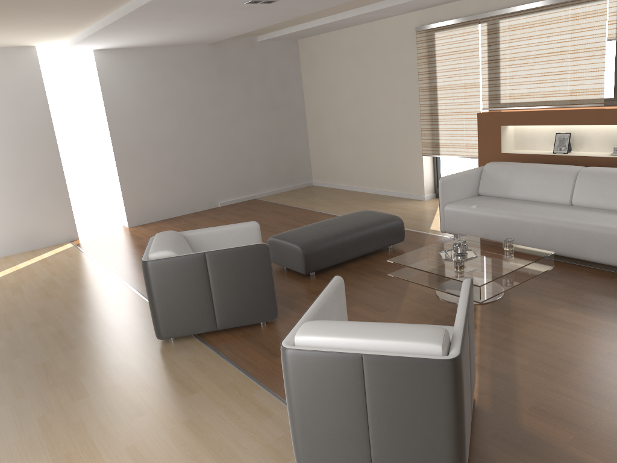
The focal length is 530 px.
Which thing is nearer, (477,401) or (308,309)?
(308,309)

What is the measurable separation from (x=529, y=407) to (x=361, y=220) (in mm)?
2927

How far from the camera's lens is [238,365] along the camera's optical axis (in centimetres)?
351

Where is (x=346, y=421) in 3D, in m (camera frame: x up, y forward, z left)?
(-0.80, 2.24, -0.16)

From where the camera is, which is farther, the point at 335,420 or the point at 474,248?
the point at 474,248

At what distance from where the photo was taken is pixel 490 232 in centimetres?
519

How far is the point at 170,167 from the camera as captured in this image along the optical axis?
8.13 meters

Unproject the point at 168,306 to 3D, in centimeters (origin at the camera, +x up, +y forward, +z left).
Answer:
(-54, 383, 100)

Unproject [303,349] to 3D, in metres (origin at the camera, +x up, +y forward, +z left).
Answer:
(-0.49, 2.22, 0.02)

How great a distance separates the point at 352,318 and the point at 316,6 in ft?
11.2

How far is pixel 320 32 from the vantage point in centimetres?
826

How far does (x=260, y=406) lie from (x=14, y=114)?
18.8ft

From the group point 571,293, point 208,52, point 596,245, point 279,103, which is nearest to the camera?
point 571,293

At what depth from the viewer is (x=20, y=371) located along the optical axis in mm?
3766

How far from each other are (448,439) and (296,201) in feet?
21.4

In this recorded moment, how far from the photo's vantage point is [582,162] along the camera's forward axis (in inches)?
217

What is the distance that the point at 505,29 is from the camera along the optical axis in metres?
5.94

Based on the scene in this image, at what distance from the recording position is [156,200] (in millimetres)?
8082

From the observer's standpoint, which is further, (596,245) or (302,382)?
(596,245)

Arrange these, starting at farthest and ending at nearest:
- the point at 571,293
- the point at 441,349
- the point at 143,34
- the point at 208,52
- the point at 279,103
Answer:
the point at 279,103 > the point at 208,52 > the point at 143,34 > the point at 571,293 > the point at 441,349

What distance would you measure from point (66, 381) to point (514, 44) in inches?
216

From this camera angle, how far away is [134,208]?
7902 mm

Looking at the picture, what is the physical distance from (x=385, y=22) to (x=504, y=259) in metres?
4.58
